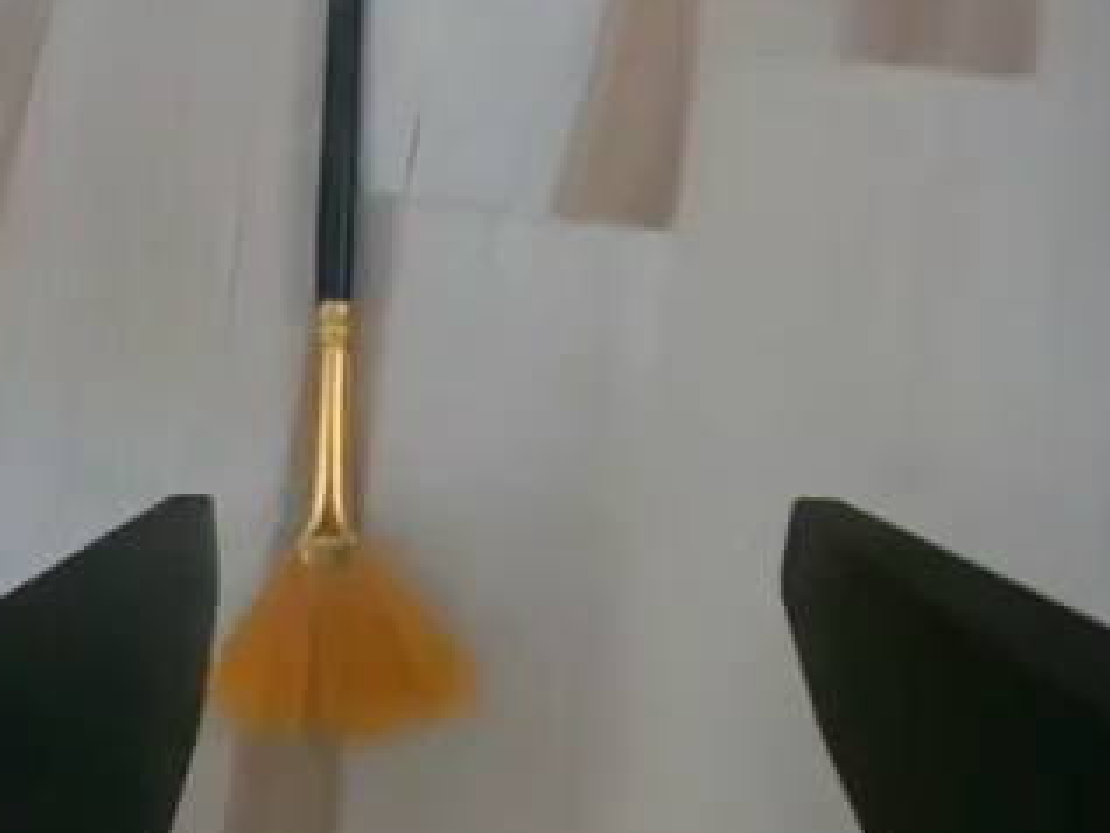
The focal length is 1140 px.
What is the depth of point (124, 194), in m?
0.15
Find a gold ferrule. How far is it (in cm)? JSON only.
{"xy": [330, 530], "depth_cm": 14.3}
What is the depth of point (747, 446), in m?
0.14
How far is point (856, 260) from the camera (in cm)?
14.5
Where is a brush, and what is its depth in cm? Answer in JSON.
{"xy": [337, 659], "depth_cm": 14.0}
